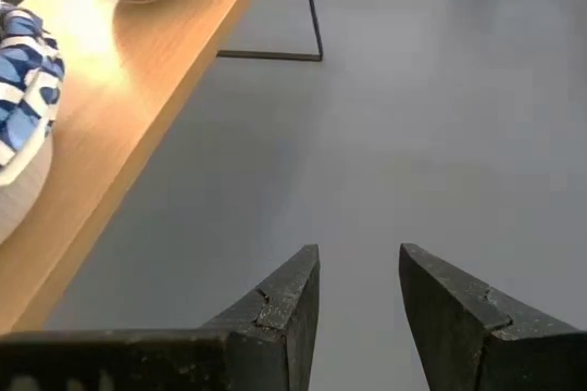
**Question:** Where's the shelf board at pixel <139, 109> relative to you, gripper frame, all three ways?
a) 0.116 m right, then 0.036 m up, then 0.105 m forward
b) 0.116 m right, then 0.036 m down, then 0.105 m forward
c) 0.116 m left, then 0.036 m down, then 0.105 m forward
d) 0.116 m left, then 0.036 m up, then 0.105 m forward
**Answer:** d

**Question:** Where's the white-blue bowl at pixel <9, 109> relative to you, gripper frame, all three ways?
a) 0.122 m left, then 0.043 m down, then 0.029 m forward
b) 0.122 m right, then 0.043 m up, then 0.029 m forward
c) 0.122 m left, then 0.043 m up, then 0.029 m forward
d) 0.122 m right, then 0.043 m down, then 0.029 m forward
**Answer:** c

